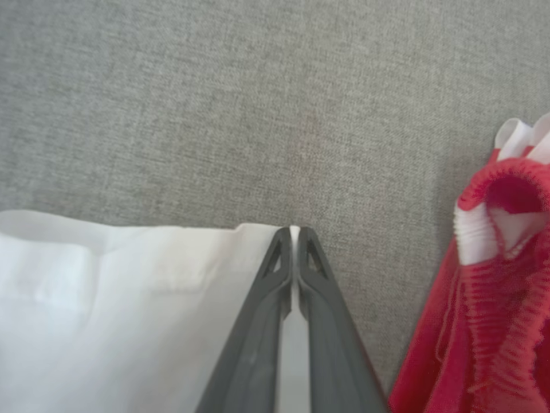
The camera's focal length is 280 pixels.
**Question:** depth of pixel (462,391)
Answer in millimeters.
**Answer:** Roughly 78 mm

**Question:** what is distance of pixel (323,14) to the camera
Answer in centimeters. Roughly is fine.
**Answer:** Roughly 10 cm

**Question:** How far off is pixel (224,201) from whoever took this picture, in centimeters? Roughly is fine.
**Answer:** Roughly 10 cm

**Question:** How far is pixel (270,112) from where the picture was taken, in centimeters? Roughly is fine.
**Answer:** Roughly 10 cm

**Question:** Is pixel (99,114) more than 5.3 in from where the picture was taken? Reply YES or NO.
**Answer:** NO

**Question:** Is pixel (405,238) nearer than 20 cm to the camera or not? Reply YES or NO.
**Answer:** YES

